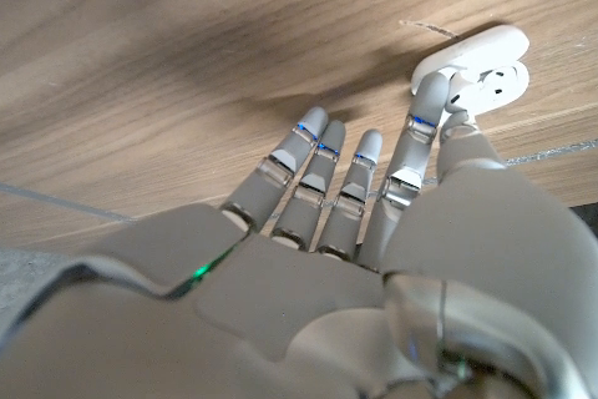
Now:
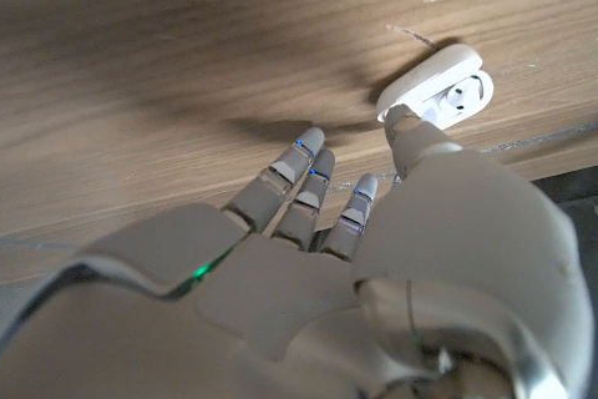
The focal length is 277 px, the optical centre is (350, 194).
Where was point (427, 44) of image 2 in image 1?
[445, 34]
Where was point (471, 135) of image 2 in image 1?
[528, 131]
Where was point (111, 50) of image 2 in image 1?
[195, 65]
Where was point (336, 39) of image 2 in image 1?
[356, 39]
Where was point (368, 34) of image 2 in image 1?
[383, 31]
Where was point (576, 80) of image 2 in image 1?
out of view
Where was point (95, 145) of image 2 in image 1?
[190, 142]
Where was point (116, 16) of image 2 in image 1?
[196, 39]
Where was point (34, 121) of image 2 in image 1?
[154, 123]
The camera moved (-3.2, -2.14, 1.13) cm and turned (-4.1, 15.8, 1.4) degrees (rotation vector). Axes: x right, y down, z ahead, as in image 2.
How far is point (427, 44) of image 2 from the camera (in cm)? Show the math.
Same point in image 1: (445, 34)
Lens distortion: small, but non-square pixels can throw off triangulation
Depth ≈ 14.1 cm
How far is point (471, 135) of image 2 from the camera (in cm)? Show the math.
Same point in image 1: (528, 131)
Lens distortion: small
With the camera's turn undone = (528, 131) rotated by (4.1, -15.8, -1.4) degrees = (435, 116)
Disparity in x = 435 - 471 = -36 px
Pixels from centre = 435 - 350 = 85 px
Depth = (focal length · move right - pixels from centre · move ahead) / disparity = (277 · (-3.2) - 85 · 1.13) / (-36) = (-886.4 - 96.05) / (-36) = -982.45 / (-36) = 27.3 cm
